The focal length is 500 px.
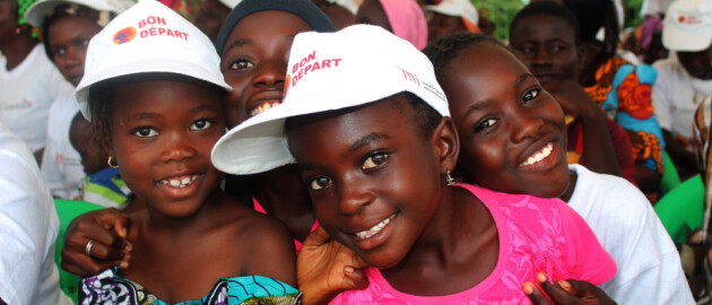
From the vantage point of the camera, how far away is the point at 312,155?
4.08 feet

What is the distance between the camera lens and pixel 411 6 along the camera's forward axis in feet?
10.8

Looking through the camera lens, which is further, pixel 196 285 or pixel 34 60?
pixel 34 60

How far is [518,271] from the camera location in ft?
4.40

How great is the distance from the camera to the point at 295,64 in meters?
1.27

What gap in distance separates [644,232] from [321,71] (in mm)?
1186

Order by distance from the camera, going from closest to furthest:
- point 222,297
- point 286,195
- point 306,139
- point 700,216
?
point 306,139 → point 222,297 → point 286,195 → point 700,216

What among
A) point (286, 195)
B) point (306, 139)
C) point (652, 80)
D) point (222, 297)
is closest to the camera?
point (306, 139)

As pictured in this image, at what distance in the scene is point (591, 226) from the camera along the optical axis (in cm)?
169

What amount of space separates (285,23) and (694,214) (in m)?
2.33

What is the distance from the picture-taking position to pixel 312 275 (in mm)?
1537

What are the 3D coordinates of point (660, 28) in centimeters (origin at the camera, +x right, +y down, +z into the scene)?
(400, -163, 652)

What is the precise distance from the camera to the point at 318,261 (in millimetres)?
1564

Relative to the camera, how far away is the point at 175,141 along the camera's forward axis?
1.58 metres

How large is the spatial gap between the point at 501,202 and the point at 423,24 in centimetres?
212

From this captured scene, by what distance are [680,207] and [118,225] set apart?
263 cm

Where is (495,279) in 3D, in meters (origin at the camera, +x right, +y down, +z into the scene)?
(0.37, 0.34, 1.33)

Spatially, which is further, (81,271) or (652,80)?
(652,80)

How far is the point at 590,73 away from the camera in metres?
3.48

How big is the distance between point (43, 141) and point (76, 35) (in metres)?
1.51

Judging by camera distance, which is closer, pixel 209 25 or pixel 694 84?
pixel 209 25

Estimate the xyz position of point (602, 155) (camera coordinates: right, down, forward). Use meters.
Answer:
(1.19, 0.01, 2.39)

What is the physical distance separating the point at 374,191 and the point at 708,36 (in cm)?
412
